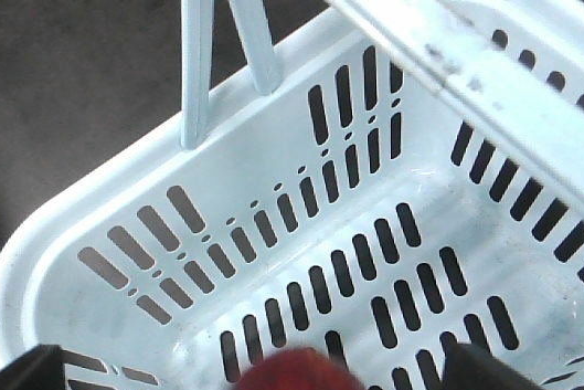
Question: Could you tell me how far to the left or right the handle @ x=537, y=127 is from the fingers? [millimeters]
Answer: 65 mm to the right, more or less.

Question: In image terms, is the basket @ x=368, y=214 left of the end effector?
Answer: no

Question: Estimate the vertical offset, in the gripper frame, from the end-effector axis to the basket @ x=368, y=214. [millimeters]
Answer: Move 40 mm down.

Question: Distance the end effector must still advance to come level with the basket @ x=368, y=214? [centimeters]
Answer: 24.6 cm or so.

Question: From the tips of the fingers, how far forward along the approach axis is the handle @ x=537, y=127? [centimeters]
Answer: Approx. 2.9 cm.

